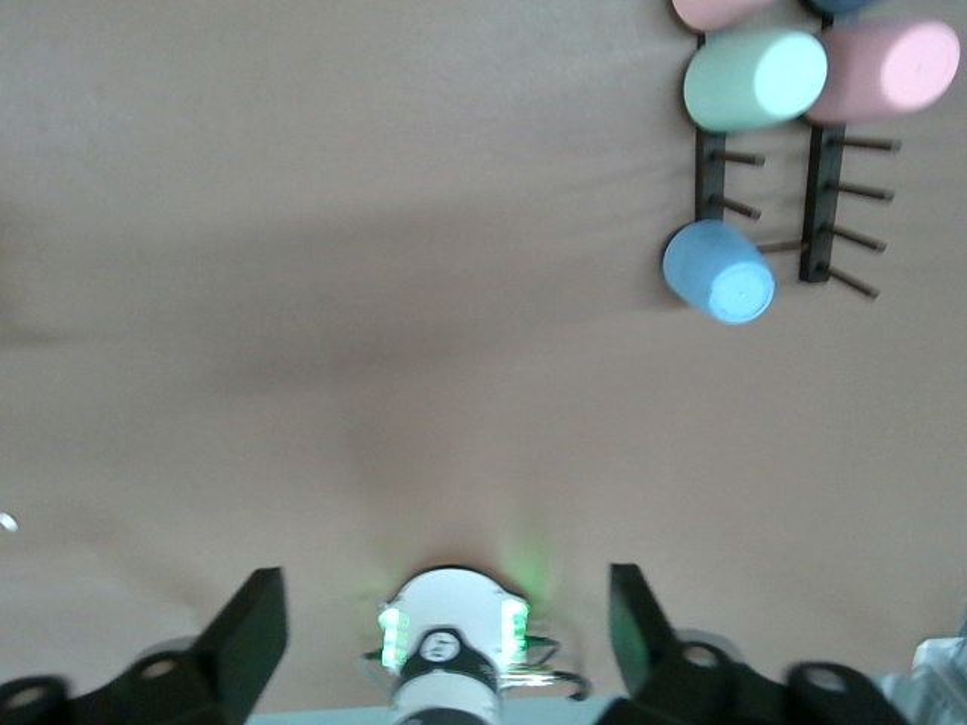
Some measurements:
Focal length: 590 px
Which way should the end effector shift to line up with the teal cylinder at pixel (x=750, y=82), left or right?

right

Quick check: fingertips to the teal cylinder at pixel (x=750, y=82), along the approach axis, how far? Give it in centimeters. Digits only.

28.3

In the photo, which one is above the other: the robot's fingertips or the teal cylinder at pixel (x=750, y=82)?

the teal cylinder at pixel (x=750, y=82)

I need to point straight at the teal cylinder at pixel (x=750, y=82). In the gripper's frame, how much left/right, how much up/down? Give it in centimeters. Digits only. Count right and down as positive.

(20.4, -23.3)

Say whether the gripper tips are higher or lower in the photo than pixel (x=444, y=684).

higher

